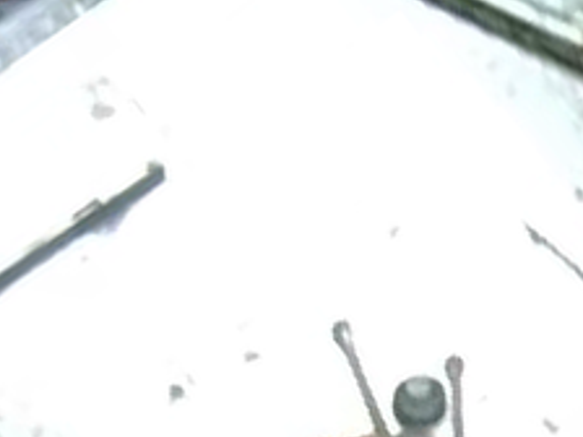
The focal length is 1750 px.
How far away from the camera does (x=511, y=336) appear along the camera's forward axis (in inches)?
29.75

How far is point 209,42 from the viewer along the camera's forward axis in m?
0.88

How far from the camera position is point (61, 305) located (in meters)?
0.78

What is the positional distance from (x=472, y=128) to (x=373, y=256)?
8.6cm

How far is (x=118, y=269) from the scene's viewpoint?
79.3 cm

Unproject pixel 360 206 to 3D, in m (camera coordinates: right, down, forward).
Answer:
(0.032, -0.005, 0.805)

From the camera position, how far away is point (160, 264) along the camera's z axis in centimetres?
79.4

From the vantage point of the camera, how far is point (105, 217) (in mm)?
810

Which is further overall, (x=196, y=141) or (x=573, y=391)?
(x=196, y=141)

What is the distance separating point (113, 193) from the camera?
2.686 feet

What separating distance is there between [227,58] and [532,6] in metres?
0.15

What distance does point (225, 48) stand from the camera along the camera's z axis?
87.3cm

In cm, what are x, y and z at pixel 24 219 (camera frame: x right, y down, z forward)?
(-12.0, 0.0, 80.8)

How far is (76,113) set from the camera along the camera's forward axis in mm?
853

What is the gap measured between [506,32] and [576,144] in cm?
7.5

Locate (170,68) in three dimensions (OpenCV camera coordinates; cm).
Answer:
(-5.9, -7.4, 87.0)

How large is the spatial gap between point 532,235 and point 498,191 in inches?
1.16

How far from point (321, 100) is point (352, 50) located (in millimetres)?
34

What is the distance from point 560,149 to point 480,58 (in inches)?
2.67
